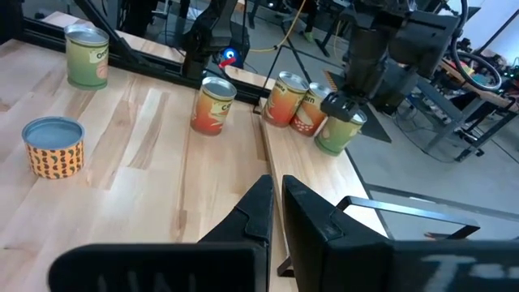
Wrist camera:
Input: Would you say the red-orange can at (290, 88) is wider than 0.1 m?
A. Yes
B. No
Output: B. No
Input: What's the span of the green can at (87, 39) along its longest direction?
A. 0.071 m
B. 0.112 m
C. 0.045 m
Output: B. 0.112 m
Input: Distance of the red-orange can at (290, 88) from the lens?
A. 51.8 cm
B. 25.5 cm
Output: A. 51.8 cm
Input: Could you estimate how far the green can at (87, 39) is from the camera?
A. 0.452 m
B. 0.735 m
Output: A. 0.452 m
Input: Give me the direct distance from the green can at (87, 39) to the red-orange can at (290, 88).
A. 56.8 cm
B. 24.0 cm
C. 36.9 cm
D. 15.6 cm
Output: C. 36.9 cm
